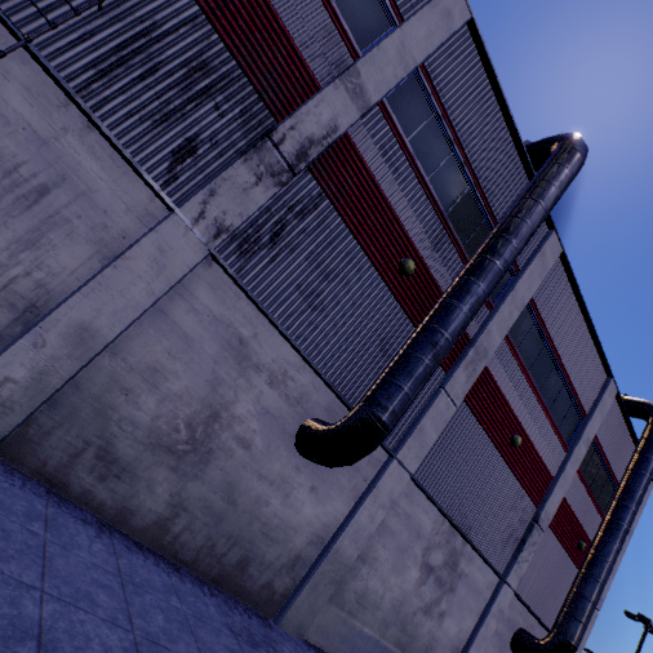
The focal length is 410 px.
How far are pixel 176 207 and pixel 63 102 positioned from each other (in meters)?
2.19

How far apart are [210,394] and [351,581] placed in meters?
6.63

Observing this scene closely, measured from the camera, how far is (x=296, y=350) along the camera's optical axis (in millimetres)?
9399

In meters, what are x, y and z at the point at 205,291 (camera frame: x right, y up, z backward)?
(-2.38, 0.68, -8.39)

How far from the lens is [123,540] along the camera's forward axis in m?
7.37

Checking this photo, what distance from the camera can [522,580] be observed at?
15.2m

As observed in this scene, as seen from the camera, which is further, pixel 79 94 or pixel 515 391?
pixel 515 391

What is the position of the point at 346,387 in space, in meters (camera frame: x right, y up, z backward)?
(0.53, -1.57, -10.31)

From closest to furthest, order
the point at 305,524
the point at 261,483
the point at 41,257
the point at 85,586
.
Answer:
1. the point at 85,586
2. the point at 41,257
3. the point at 261,483
4. the point at 305,524

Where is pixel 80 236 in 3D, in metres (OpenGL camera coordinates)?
(-4.12, 1.49, -7.27)

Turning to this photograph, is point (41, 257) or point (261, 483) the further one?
point (261, 483)

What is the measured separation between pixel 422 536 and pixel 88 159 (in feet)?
40.8

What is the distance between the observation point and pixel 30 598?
423cm

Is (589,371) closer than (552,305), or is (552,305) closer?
(552,305)

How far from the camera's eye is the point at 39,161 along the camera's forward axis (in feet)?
22.8

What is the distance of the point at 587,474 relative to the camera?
1777 cm

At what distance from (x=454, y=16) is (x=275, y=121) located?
6.41 meters

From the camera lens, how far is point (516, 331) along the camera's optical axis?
46.7ft

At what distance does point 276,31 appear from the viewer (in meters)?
8.97

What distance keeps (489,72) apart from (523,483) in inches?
541

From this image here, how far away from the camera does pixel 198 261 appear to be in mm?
8087

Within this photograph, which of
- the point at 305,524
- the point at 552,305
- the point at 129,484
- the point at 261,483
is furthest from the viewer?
the point at 552,305

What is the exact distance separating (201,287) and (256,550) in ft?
19.7
